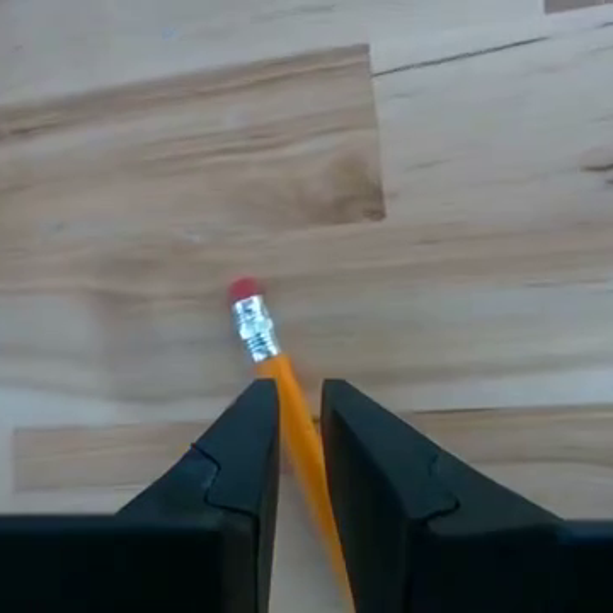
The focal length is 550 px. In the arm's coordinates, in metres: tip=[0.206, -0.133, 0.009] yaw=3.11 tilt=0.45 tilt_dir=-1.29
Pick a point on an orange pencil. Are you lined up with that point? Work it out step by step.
Orange pencil: pixel (302, 440)
Going straight down, the gripper lands at: (311, 397)
Gap right in the picture ≈ -0.003 m
Gap up in the picture ≈ -0.010 m
Picture right, in the arm's axes = (cos(yaw), sin(yaw)) = (cos(3.11), sin(3.11)) = (-1.000, 0.032)
Picture up, in the arm's axes = (-sin(yaw), cos(yaw)) = (-0.032, -1.000)
Move = gap right × picture right + gap up × picture up = -0.003 × (-1.000, 0.032) + (-0.010) × (-0.032, -1.000) = (0.003, 0.010) m
New position = tip + move = (0.206, -0.133) + (0.003, 0.010) = (0.209, -0.123) m
Length of the move = √(0.003² + 0.010²) = 0.010 m
Lined up (within 0.02 m)? 0.010 < 0.02, so yes
